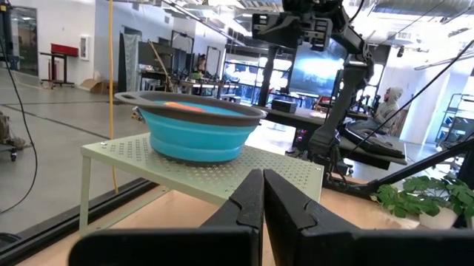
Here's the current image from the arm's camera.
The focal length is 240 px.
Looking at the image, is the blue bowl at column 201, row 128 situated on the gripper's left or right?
Left
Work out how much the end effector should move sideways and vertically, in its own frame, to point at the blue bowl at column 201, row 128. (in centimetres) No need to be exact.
6 cm to the left, 4 cm down
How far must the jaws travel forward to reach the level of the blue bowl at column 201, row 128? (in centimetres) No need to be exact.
18 cm
